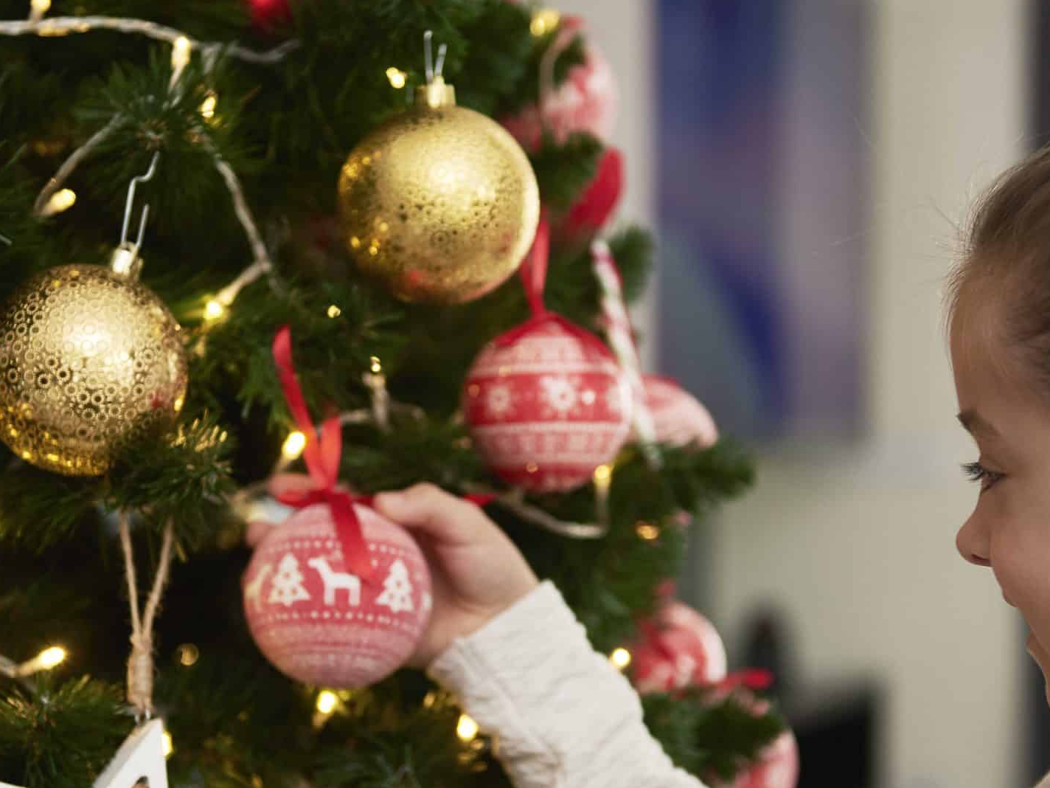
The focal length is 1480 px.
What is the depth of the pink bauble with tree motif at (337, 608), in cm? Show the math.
Endpoints: (242, 598), (433, 598)
Actual size ≈ 8.5 cm
Apparent size = 433 − 242 = 191 px
Depth = focal length × actual size / apparent size = 1480 × 8.5 / 191 = 65.9 cm
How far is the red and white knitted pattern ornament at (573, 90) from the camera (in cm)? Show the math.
Endpoints: (562, 15), (562, 143)
Actual size ≈ 8.2 cm
Apparent size = 143 − 15 = 128 px
Depth = focal length × actual size / apparent size = 1480 × 8.2 / 128 = 94.8 cm
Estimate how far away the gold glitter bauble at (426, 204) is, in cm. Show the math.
Endpoints: (363, 138), (507, 281)
Actual size ≈ 9.7 cm
Apparent size = √((507 − 363)² + (281 − 138)²) = 203 px
Depth = focal length × actual size / apparent size = 1480 × 9.7 / 203 = 70.7 cm
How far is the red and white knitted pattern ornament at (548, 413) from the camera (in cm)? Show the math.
Endpoints: (548, 312), (548, 493)
Actual size ≈ 9.4 cm
Apparent size = 493 − 312 = 181 px
Depth = focal length × actual size / apparent size = 1480 × 9.4 / 181 = 76.9 cm
